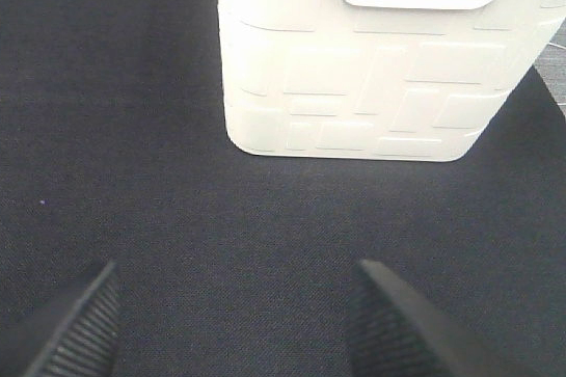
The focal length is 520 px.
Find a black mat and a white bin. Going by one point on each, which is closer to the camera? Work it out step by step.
Black mat: pixel (58, 88), depth: about 49.1 cm
White bin: pixel (358, 78), depth: about 36.2 cm
Depths: 36.2 < 49.1
Closer to the camera: white bin
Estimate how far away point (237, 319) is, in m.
0.355
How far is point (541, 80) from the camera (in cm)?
52.2
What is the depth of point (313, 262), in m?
0.385
